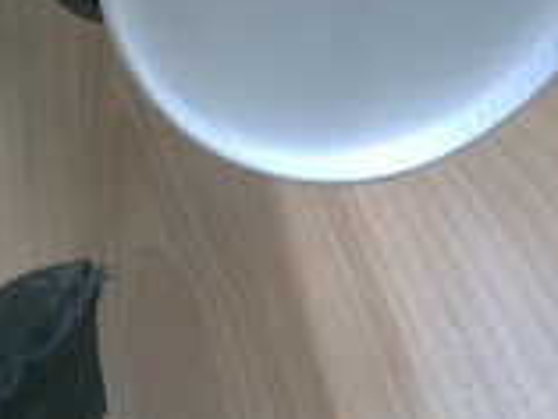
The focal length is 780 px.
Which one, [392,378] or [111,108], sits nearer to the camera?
[392,378]

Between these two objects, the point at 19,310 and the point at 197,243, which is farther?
the point at 197,243

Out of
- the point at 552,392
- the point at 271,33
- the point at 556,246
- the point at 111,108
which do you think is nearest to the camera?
the point at 271,33

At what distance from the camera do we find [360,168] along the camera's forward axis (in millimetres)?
89

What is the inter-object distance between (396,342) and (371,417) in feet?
0.073

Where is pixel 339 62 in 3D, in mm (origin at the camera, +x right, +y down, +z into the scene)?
(7, -16, 85)

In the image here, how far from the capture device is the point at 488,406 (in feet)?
0.618

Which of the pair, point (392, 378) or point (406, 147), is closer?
point (406, 147)

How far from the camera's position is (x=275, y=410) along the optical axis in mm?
195

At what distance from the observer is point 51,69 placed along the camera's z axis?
29.4 centimetres

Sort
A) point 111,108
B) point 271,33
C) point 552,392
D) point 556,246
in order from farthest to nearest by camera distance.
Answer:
point 111,108 > point 556,246 > point 552,392 > point 271,33

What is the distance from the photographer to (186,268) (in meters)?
0.228

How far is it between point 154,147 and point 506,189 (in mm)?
114

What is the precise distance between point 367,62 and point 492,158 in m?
0.163

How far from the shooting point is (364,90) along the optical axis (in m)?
0.086

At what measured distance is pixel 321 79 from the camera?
0.086 metres

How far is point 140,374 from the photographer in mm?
207

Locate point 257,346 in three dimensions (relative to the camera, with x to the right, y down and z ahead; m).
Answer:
(-0.006, 0.037, 0.208)

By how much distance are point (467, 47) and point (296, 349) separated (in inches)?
5.25

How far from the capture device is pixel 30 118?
278mm

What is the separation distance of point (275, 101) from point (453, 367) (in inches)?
5.14

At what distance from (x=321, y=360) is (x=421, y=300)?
0.032 meters

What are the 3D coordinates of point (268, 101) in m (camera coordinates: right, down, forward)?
(-0.001, -0.012, 0.085)
